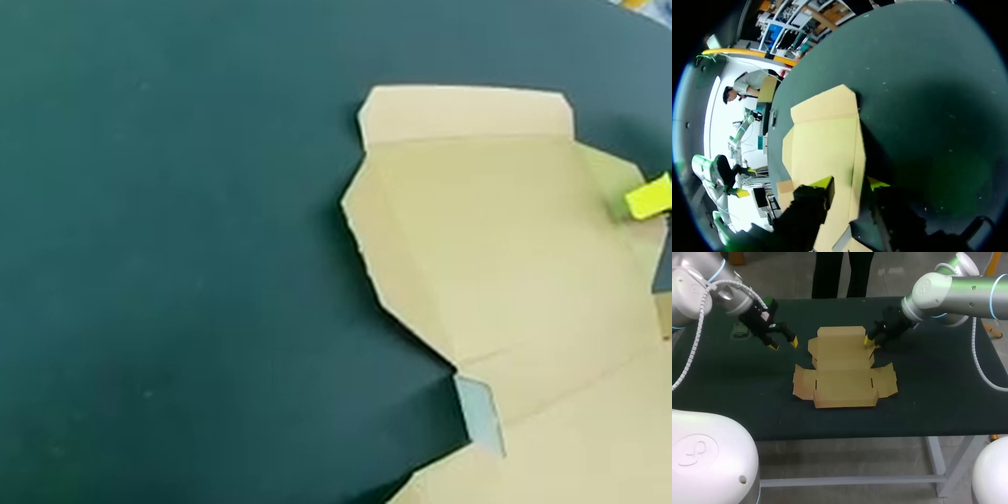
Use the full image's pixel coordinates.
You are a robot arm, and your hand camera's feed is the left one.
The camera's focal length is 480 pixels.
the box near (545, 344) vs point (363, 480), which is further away The box near (545, 344)
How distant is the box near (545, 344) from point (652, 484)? 133 mm
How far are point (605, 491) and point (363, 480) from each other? 159 mm
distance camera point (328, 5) 333 mm
